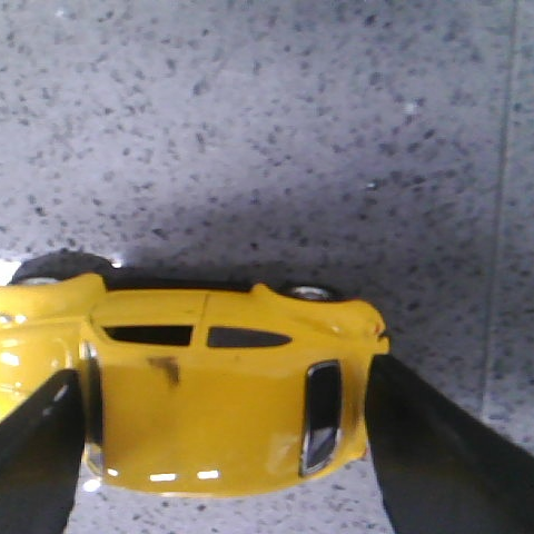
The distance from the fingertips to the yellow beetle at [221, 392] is 0.4 in.
